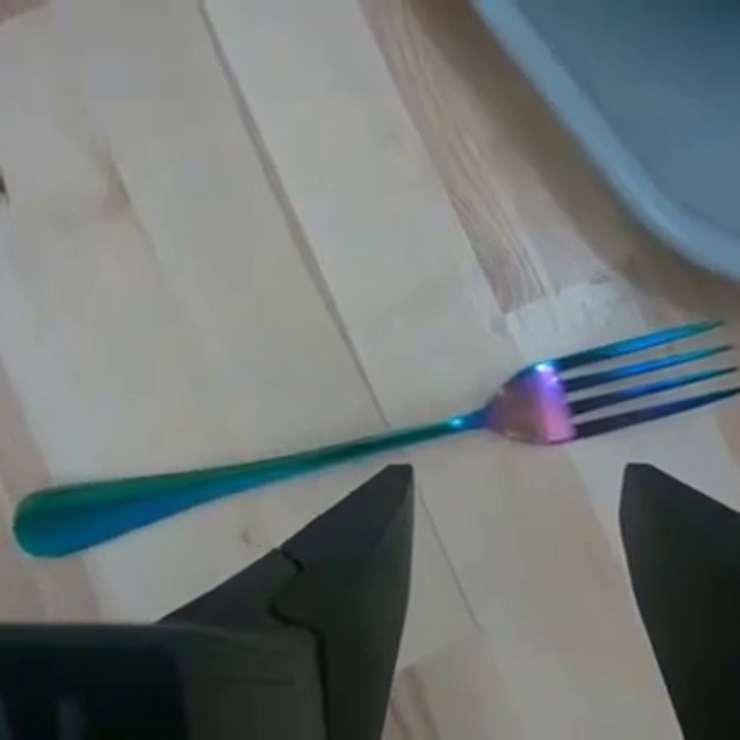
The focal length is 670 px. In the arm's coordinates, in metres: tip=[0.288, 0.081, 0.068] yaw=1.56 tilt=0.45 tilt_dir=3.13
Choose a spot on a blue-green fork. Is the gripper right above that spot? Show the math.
Blue-green fork: pixel (391, 445)
Spot straight below the gripper: (489, 466)
Gap right in the image ≈ -0.027 m
Gap up in the image ≈ 0.006 m
Image right, in the arm's axes = (cos(yaw), sin(yaw)) = (cos(1.56), sin(1.56)) = (0.011, 1.000)
Image up, in the arm's axes = (-sin(yaw), cos(yaw)) = (-1.000, 0.011)
Move = gap right × image right + gap up × image up = -0.027 × (0.011, 1.000) + 0.006 × (-1.000, 0.011) = (-0.006, -0.027) m
New position = tip + move = (0.288, 0.081) + (-0.006, -0.027) = (0.282, 0.054) m
Distance to move = √((-0.006)² + (-0.027)²) = 0.028 m
Lined up (within 0.02 m)? 0.028 ≥ 0.02, so no
